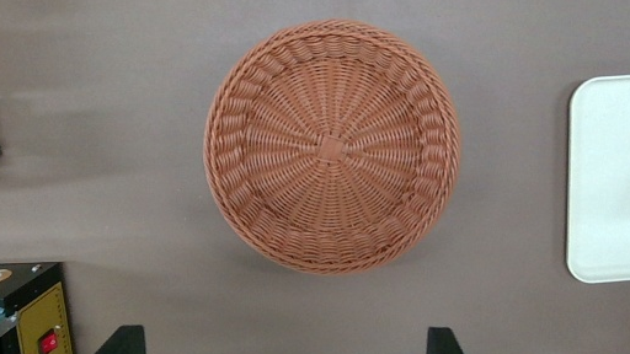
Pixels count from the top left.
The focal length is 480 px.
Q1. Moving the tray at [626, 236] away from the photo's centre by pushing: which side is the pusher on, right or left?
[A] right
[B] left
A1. B

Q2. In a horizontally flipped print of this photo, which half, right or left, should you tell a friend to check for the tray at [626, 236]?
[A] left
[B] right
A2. A

